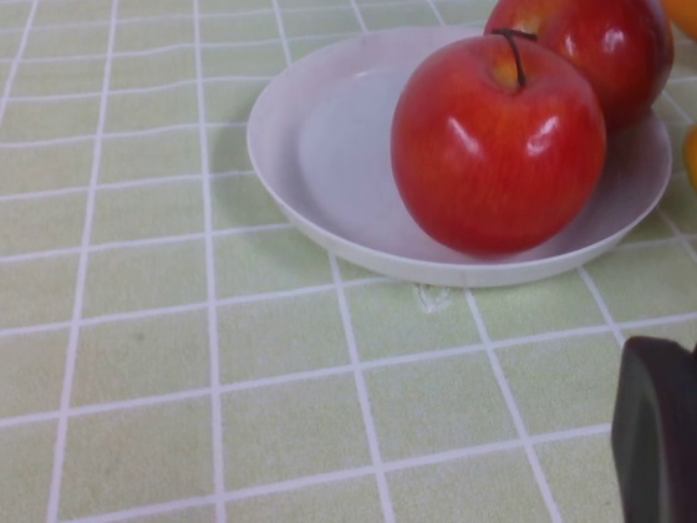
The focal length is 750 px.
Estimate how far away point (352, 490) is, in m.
0.230
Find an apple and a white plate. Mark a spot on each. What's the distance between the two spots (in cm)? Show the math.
Apple: at (499, 130), depth ≈ 25.3 cm
White plate: at (319, 123), depth ≈ 36.6 cm
Difference across the image ≈ 7.4 cm
Depth difference = 36.6 − 25.3 = 11.3 cm
Straight-line distance = √(difference across the image² + depth difference²) = √(7.4² + 11.3²) = 13.5 cm
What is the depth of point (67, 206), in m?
0.326
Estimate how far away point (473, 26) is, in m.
0.443
